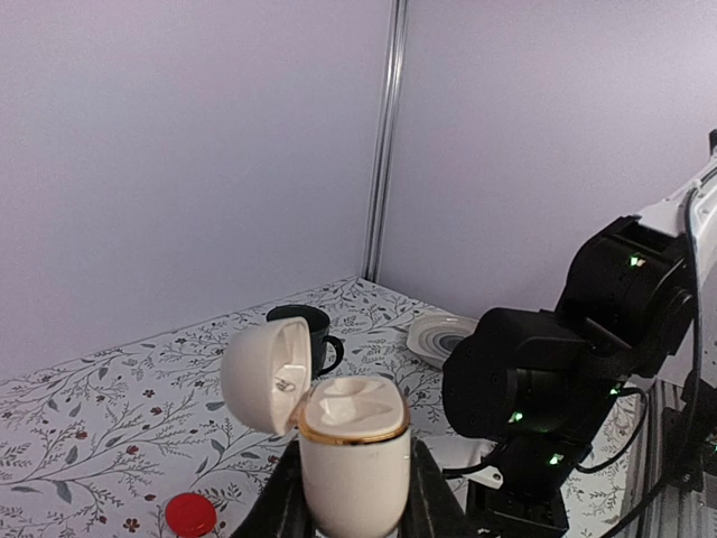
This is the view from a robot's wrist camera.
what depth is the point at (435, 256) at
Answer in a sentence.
The estimated depth of the point at (435, 256) from the camera is 87.6 centimeters.
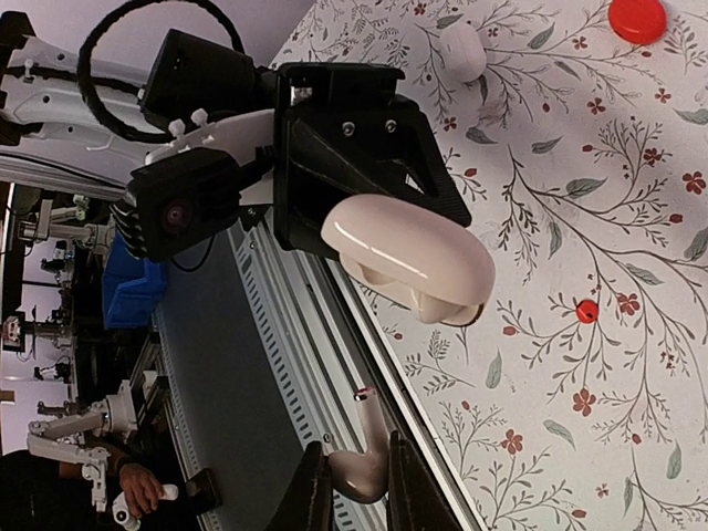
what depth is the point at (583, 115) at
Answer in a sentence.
The estimated depth of the point at (583, 115) from the camera is 23.5 centimeters.
